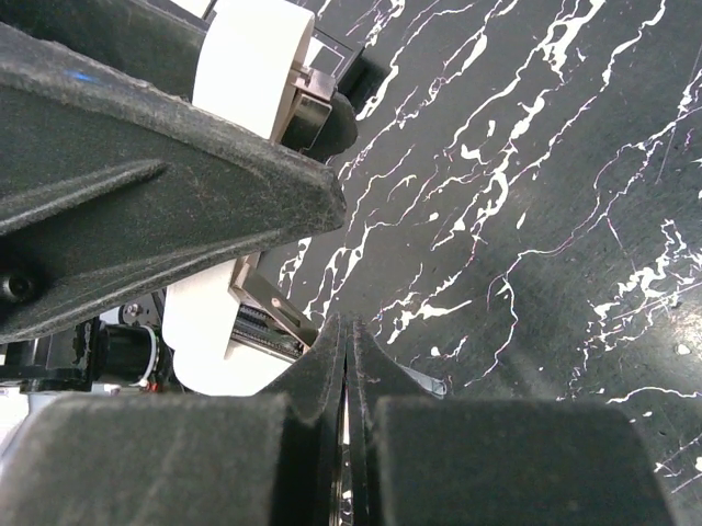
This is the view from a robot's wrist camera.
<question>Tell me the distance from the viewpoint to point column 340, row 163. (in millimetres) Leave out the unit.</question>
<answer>362</answer>
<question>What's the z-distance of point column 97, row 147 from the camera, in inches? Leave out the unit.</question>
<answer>3.0</answer>
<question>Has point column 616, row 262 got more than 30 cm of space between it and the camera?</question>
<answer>no</answer>
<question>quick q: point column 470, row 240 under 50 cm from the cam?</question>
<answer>yes</answer>
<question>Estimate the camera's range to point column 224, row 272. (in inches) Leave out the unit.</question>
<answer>4.2</answer>
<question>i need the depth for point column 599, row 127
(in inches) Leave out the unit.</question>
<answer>9.4</answer>
